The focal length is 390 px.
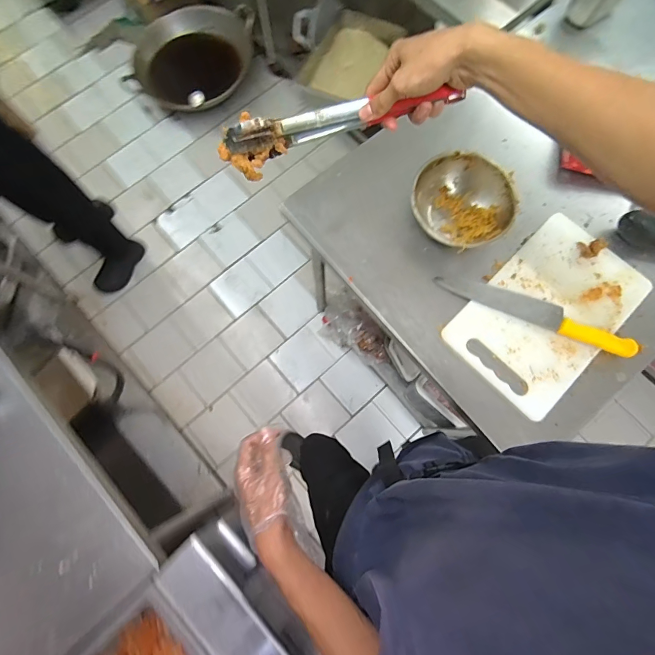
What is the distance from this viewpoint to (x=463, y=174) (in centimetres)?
77.9

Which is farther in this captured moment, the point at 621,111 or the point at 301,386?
the point at 301,386

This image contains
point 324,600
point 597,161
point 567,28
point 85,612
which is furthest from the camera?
point 567,28

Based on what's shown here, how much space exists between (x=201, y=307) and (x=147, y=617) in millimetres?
1212

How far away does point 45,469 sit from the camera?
71.0 cm

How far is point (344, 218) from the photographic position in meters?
0.802

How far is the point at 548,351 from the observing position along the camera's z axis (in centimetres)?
71.5

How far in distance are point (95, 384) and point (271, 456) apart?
109.8 cm

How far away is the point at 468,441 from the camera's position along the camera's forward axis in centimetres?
61.9

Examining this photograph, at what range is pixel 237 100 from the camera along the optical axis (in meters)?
1.964

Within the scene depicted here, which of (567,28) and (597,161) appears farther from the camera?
(567,28)

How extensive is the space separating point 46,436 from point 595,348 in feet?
3.313

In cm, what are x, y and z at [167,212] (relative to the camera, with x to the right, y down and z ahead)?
(-76.2, -54.7, 185.0)

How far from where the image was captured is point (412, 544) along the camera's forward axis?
0.399 metres

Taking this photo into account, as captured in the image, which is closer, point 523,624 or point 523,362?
point 523,624

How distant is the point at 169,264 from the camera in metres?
1.744

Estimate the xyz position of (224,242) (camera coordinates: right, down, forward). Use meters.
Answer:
(-0.475, -0.392, 1.785)

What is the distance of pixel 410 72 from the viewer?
0.399m

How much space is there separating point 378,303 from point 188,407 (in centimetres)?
114.9

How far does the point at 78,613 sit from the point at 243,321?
3.752 ft

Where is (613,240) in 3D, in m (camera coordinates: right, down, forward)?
(0.594, -0.182, 0.804)

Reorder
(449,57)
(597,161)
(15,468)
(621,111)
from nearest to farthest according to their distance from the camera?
(621,111) → (597,161) → (449,57) → (15,468)

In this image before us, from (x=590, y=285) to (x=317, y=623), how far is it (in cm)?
73.5
